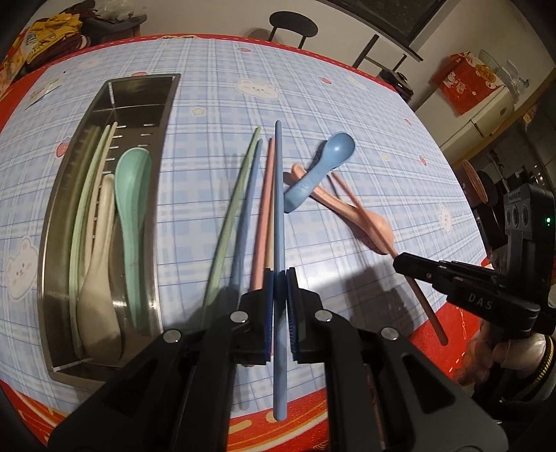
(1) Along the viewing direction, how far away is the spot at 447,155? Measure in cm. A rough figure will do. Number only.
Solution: 135
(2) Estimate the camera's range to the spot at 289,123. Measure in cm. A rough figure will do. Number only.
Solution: 26
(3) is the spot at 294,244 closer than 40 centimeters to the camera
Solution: Yes
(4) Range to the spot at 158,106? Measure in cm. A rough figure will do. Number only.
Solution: 20
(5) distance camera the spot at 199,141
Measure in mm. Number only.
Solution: 198
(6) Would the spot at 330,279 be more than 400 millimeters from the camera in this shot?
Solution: No
